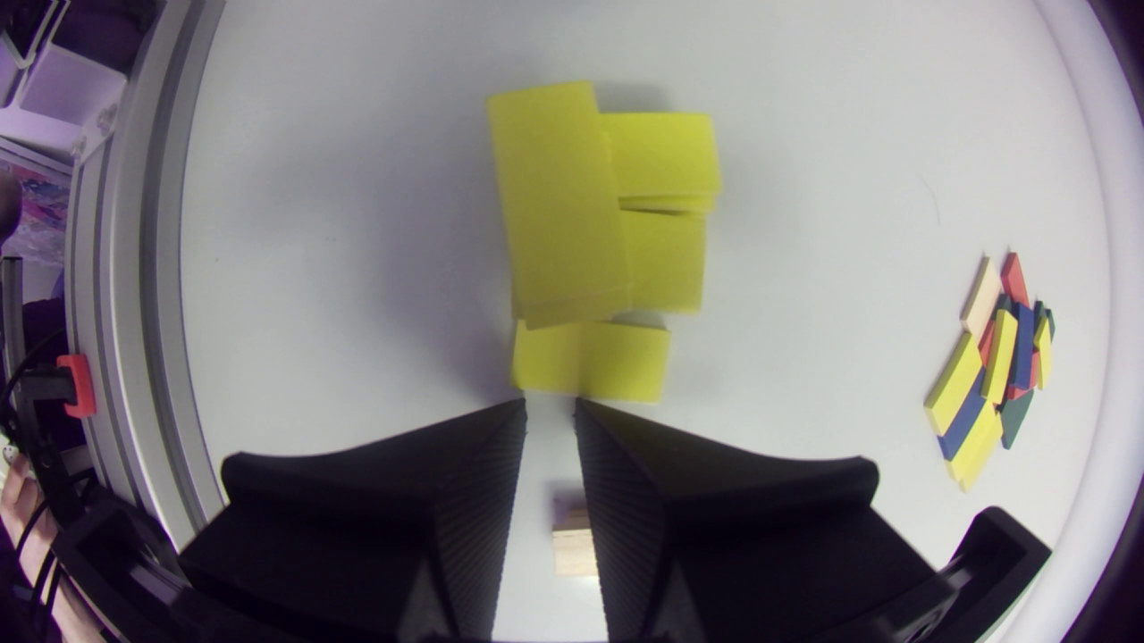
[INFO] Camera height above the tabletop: 4.5 inches.
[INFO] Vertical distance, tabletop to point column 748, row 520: 2.7 inches.
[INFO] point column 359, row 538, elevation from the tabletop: 2.8 inches.
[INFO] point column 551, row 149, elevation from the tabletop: 1.7 inches.
